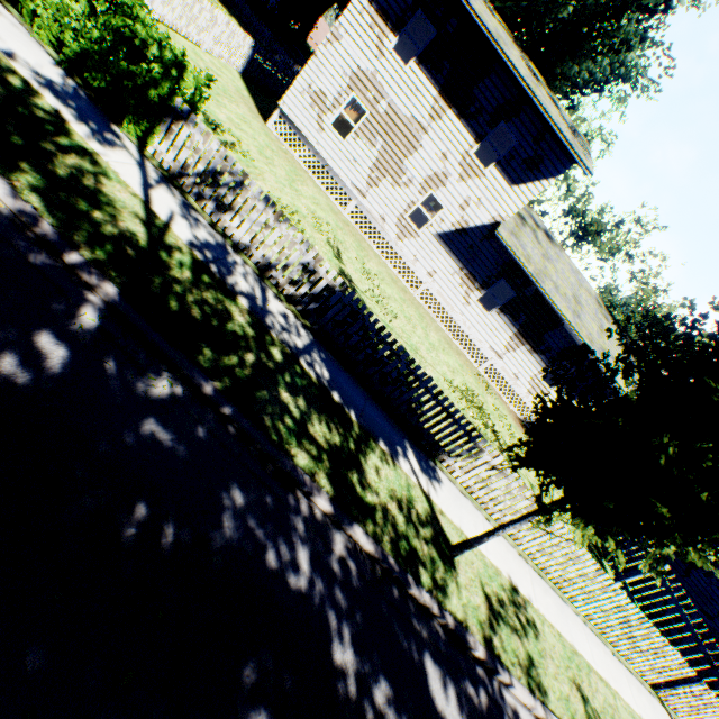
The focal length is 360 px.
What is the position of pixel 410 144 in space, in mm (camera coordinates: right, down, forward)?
(2134, -8981, 15008)

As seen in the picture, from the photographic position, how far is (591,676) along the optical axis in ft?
25.5

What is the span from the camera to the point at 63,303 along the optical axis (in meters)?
4.07

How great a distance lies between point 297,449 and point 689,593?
23.8 meters

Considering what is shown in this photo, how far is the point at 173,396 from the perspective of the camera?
4.42m

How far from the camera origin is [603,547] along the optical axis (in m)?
14.8

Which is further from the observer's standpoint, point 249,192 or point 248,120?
point 248,120

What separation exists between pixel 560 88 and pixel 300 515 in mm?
32561

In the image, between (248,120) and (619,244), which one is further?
(619,244)

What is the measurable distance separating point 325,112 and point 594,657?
65.6 feet

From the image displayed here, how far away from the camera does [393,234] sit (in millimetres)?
16531

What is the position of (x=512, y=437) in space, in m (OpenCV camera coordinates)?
(6.59, 3.36, 15.45)

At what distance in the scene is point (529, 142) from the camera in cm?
1411

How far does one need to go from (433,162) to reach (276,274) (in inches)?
432

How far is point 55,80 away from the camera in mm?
6289

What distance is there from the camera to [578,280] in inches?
747

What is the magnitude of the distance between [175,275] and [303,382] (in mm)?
2651

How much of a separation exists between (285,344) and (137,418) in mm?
3113

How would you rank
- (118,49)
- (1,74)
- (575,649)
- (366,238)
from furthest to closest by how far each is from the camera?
(366,238)
(575,649)
(118,49)
(1,74)

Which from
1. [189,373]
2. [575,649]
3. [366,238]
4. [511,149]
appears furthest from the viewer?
[366,238]

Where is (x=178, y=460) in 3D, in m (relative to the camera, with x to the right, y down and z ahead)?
(-2.01, 1.11, 3.97)

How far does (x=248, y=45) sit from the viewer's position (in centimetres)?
1728

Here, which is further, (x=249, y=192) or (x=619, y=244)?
(x=619, y=244)
